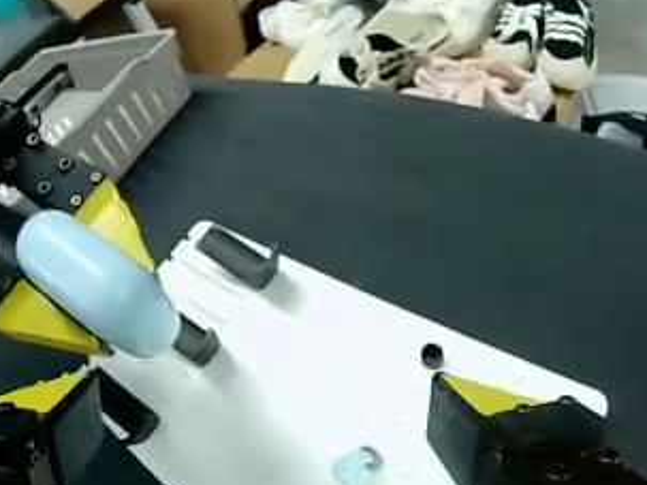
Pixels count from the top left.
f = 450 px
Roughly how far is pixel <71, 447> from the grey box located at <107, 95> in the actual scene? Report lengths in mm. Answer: Roughly 365 mm in a straight line.
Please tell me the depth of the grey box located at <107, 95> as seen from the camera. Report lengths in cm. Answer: Estimated at 36.1 cm.
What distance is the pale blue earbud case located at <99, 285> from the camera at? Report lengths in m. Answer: 0.109 m, roughly.
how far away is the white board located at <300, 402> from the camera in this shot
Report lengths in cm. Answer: Its depth is about 23.2 cm.
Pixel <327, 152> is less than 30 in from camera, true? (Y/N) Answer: Y.
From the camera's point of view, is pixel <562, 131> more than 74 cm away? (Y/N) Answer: N.
